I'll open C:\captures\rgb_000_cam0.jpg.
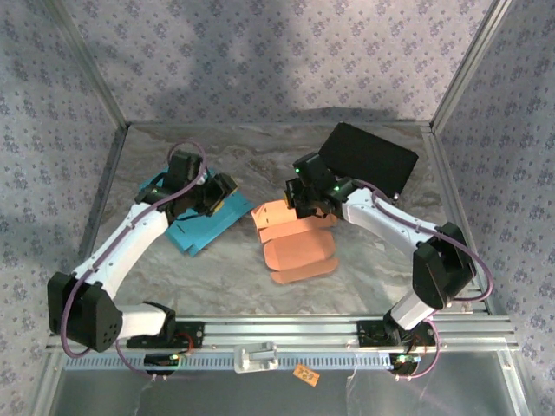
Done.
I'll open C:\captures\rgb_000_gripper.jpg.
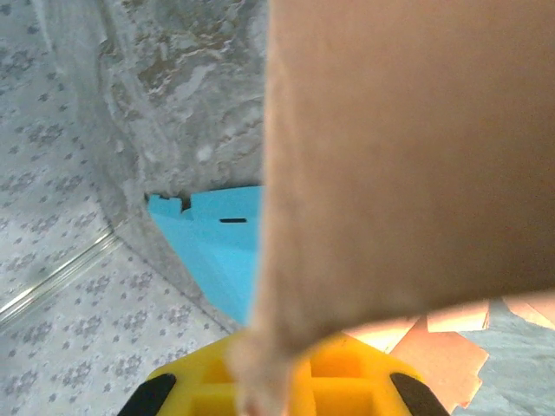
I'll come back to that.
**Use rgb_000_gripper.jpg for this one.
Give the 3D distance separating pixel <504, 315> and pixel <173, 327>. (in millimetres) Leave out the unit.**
618

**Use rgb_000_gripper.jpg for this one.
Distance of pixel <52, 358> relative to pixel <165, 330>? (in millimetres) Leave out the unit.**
202

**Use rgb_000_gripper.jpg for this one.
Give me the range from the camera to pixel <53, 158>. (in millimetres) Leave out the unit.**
536

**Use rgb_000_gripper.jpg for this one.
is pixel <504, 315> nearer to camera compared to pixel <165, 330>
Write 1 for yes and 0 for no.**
1

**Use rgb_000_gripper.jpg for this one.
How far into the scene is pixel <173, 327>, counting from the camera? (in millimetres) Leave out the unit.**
693

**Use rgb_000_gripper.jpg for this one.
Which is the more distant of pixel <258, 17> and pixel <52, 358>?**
pixel <52, 358>

